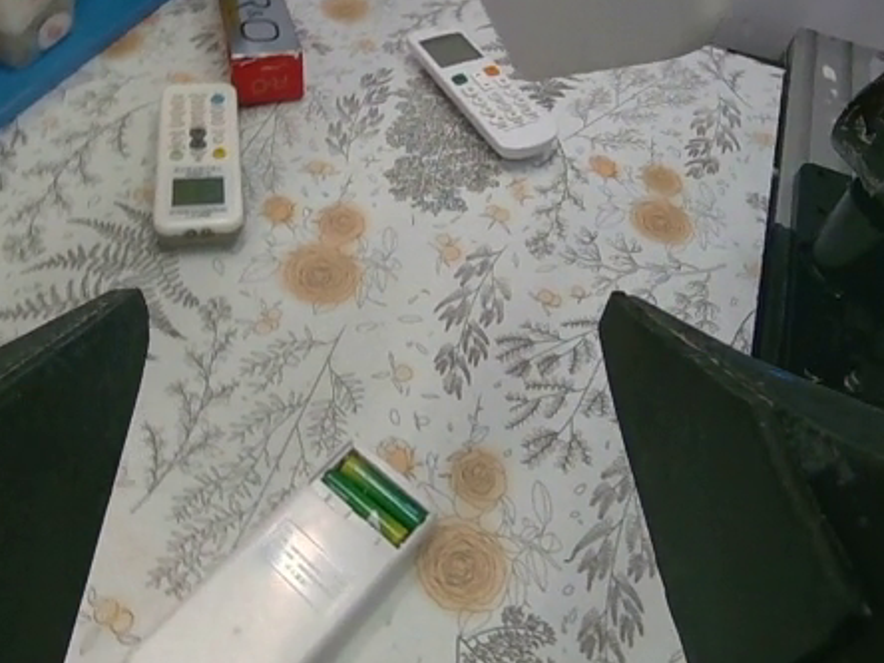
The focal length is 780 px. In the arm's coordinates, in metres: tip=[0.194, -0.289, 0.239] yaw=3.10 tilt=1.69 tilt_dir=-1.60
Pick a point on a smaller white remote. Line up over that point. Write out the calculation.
Smaller white remote: pixel (520, 130)
Where the gripper would land: (320, 660)
Offset right in the picture ≈ 0.110 m
Offset up in the picture ≈ 0.317 m
Picture right, in the arm's axes = (cos(yaw), sin(yaw)) = (cos(3.10), sin(3.10)) = (-0.999, 0.042)
Picture up, in the arm's axes = (-sin(yaw), cos(yaw)) = (-0.042, -0.999)
Move = offset right * picture right + offset up * picture up = 0.110 * (-0.999, 0.042) + 0.317 * (-0.042, -0.999) = (-0.123, -0.312) m
New position = tip + move = (0.194, -0.289) + (-0.123, -0.312) = (0.071, -0.601) m
Distance to move = sqrt((-0.123)^2 + (-0.312)^2) = 0.335 m
Lined up to begin with (within 0.02 m)? 0.335 >= 0.02, so no
